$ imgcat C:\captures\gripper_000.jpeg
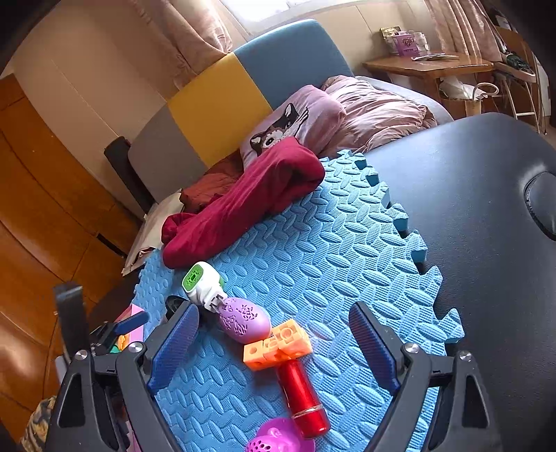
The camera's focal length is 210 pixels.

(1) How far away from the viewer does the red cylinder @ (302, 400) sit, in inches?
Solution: 5.0 in
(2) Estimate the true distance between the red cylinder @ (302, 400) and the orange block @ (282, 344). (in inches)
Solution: 1.9 in
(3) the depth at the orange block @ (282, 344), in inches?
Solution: 5.8 in
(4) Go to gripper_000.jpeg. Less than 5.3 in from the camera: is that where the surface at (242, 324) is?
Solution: no
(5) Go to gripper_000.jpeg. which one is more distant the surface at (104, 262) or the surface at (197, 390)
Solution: the surface at (104, 262)
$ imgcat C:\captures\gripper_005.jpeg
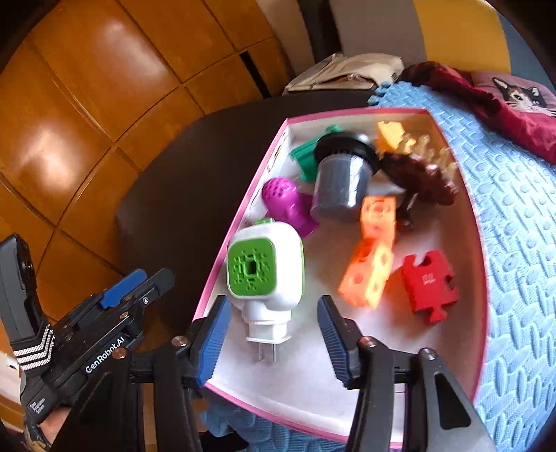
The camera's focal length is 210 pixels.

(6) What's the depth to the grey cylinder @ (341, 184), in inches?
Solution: 5.4 in
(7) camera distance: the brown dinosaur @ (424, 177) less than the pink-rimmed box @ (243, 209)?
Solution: yes
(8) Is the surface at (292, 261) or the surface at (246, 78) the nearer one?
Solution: the surface at (292, 261)
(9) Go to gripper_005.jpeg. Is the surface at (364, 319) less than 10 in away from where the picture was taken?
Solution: yes
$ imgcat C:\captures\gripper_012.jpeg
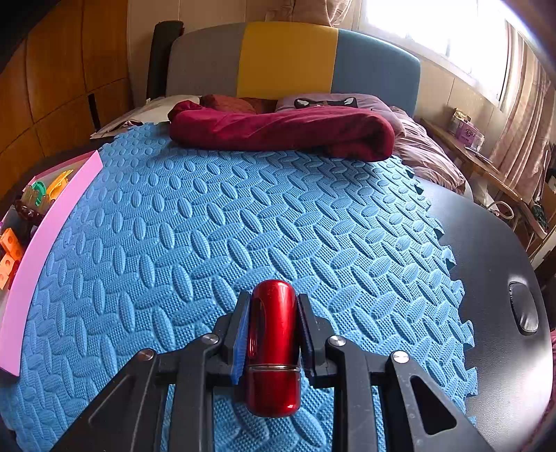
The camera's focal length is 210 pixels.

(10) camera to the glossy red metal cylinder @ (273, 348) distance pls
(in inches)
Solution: 3.5 in
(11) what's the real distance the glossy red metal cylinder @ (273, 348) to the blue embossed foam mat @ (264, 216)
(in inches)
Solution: 4.5 in
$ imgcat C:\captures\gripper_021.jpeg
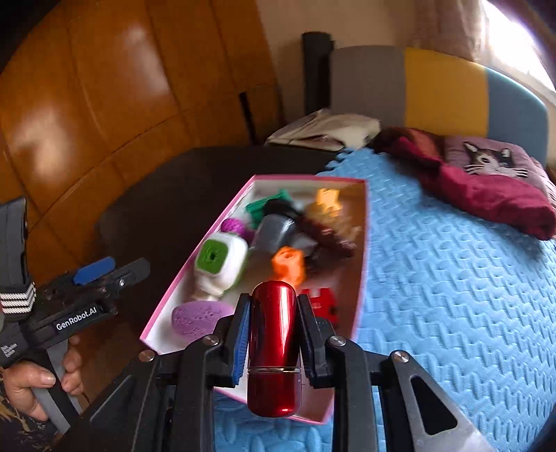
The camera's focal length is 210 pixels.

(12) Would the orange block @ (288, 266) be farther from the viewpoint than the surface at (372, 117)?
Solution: no
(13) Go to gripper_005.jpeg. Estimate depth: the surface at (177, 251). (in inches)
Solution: 10.8 in
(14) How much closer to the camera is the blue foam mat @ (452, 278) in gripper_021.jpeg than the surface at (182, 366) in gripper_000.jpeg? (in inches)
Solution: 2.2 in
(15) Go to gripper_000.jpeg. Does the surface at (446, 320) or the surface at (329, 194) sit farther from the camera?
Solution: the surface at (329, 194)
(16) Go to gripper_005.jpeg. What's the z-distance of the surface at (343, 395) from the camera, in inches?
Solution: 4.0 in
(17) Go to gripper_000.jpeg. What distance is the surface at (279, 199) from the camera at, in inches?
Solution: 11.4 in
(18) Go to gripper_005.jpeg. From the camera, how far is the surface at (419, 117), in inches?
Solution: 6.6 in
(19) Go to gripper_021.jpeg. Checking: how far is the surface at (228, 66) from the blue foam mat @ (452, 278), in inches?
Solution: 50.9 in
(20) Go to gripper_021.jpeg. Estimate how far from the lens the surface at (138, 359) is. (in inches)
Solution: 2.4 in
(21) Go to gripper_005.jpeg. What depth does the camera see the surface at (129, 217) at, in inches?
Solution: 18.5 in
